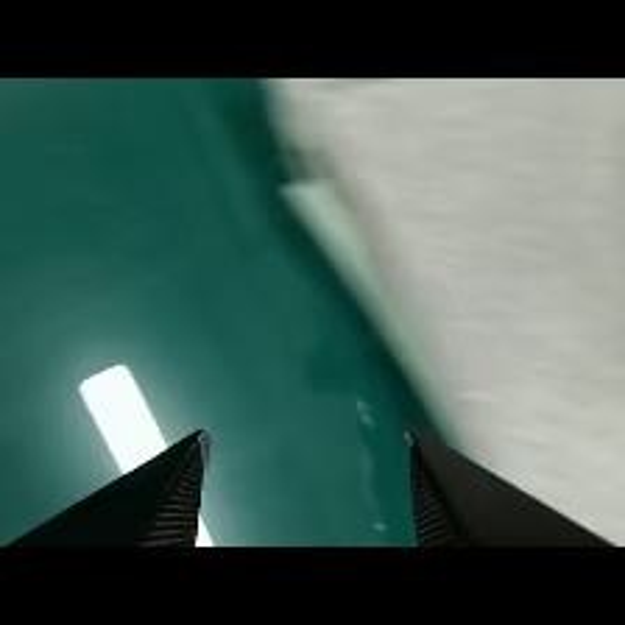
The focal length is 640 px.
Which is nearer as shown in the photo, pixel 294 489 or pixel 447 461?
pixel 447 461

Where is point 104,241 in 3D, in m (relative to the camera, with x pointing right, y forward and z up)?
(-0.094, 0.360, 0.060)

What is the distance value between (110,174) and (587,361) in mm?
284

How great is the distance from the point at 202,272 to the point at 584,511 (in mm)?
253

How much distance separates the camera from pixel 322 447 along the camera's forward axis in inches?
14.29

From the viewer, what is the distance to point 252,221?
1.166ft

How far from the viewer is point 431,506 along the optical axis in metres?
0.142

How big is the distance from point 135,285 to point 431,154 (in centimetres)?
18.1

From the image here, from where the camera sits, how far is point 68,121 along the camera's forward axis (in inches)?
13.99

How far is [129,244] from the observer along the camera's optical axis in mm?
359

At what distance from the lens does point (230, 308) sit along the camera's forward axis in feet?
1.178

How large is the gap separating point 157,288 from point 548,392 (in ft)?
0.741

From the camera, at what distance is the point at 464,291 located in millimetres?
356

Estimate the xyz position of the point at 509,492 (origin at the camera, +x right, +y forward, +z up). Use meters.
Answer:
(0.046, 0.123, -0.028)

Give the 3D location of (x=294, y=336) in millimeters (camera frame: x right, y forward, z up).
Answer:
(13, 359, 6)

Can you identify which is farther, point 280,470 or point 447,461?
point 280,470

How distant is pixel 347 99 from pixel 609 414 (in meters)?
0.228

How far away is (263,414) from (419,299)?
0.357ft

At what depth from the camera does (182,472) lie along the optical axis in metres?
0.142

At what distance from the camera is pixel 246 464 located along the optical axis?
0.366m

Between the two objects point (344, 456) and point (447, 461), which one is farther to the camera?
point (344, 456)
